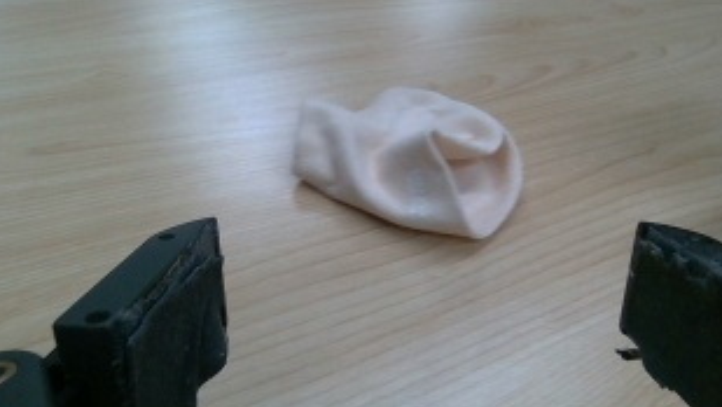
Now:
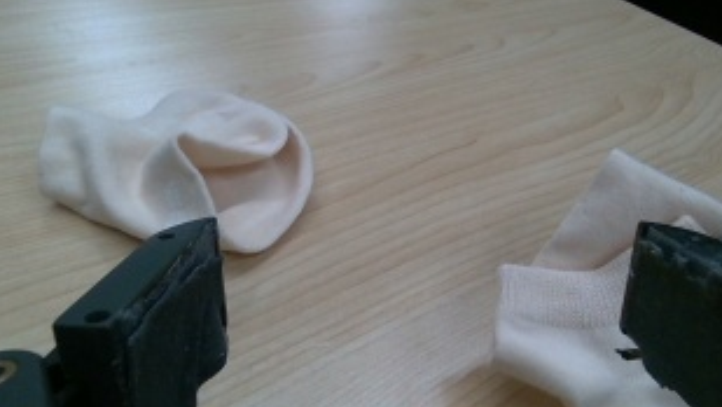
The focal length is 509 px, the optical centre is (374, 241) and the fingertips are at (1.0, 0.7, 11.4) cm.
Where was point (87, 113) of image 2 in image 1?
[333, 105]
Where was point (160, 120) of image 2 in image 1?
[383, 113]
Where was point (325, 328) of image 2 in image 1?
[548, 312]
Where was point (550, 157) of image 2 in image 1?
out of view
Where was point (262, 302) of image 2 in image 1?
[490, 283]
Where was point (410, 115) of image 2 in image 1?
[588, 120]
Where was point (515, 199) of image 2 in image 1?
[700, 209]
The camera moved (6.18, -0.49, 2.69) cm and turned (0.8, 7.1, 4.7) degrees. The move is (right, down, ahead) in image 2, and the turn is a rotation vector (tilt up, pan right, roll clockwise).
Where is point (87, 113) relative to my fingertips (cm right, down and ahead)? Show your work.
Match in image 1: (333, 105)
Lens distortion: small
Corrected for the turn = (333, 105) rotated by (-0.8, -7.1, -4.7) degrees = (258, 117)
Shift in x = 258 - 87 = 171 px
Pixels from centre = 258 - 374 = -116 px
Depth = (focal length * move right - pixels from centre * move ahead) / shift = (509 * 6.18 - (-116) * 2.69) / 171 = (3145.62 - (-312.04)) / 171 = 3457.66 / 171 = 20.2 cm
Right of the camera = (x - centre x) * depth / focal length = (87 - 374) * 20.2 / 509 = -11.4 cm
Down from the camera = (y - centre y) * depth / focal length = (113 - 241) * 20.2 / 509 = -5.1 cm
Offset = (right, down, depth) - fingertips = (-11.4, -5.1, 20.2) - (1.0, 0.7, 11.4) = (-12.4, -5.8, 8.8) cm
Between the fingers? no
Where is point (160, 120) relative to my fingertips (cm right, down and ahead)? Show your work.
Match in image 1: (383, 113)
Lens distortion: small
Corrected for the turn = (383, 113) rotated by (-0.8, -7.1, -4.7) degrees = (310, 122)
Shift in x = 310 - 160 = 150 px
Pixels from centre = 310 - 374 = -64 px
Depth = (focal length * move right - pixels from centre * move ahead) / shift = (509 * 6.18 - (-64) * 2.69) / 150 = (3145.62 - (-172.16)) / 150 = 3317.78 / 150 = 22.1 cm
Right of the camera = (x - centre x) * depth / focal length = (160 - 374) * 22.1 / 509 = -9.3 cm
Down from the camera = (y - centre y) * depth / focal length = (120 - 241) * 22.1 / 509 = -5.3 cm
Offset = (right, down, depth) - fingertips = (-9.3, -5.3, 22.1) - (1.0, 0.7, 11.4) = (-10.3, -6.0, 10.7) cm
Between the fingers? no
